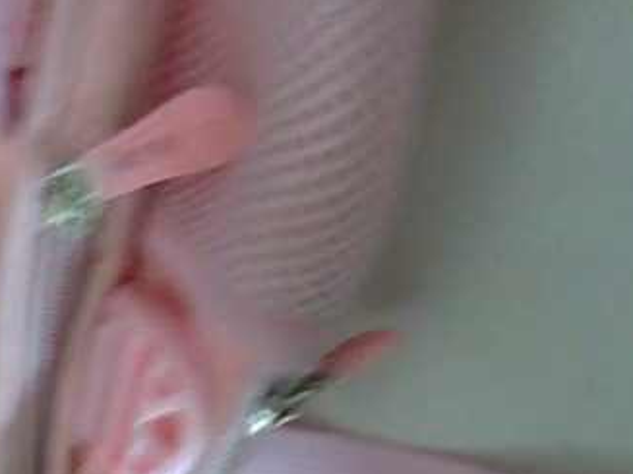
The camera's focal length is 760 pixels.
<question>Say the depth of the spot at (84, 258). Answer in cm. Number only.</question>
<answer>14.0</answer>
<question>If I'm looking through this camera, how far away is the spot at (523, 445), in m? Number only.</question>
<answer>0.161</answer>
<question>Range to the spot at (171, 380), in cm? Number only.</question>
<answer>13.1</answer>
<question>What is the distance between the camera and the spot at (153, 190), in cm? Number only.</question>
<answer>13.7</answer>
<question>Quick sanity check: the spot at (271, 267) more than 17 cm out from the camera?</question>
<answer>no</answer>
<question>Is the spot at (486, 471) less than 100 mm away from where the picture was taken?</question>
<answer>no</answer>
